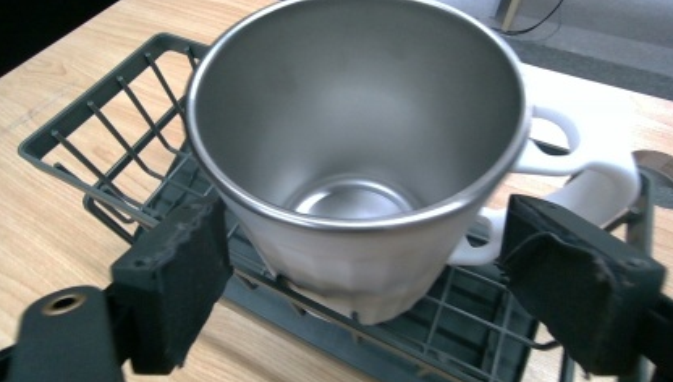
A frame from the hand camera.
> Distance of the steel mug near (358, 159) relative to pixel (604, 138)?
~0.092 m
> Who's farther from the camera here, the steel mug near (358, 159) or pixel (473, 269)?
pixel (473, 269)
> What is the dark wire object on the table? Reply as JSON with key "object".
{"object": "wire basket"}
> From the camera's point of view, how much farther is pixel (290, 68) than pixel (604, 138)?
~0.038 m
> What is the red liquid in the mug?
There is no red liquid; the mug is empty.
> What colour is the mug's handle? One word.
White
